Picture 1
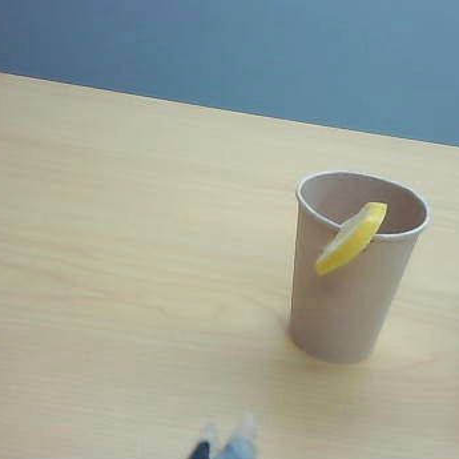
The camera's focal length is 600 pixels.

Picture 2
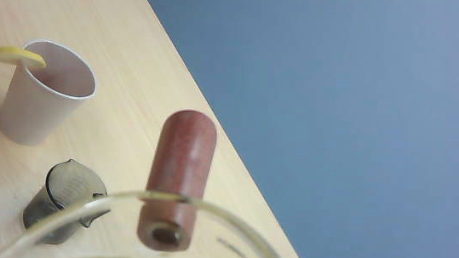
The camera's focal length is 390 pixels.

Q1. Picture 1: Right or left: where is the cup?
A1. Right.

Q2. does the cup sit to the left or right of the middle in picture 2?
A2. Left.

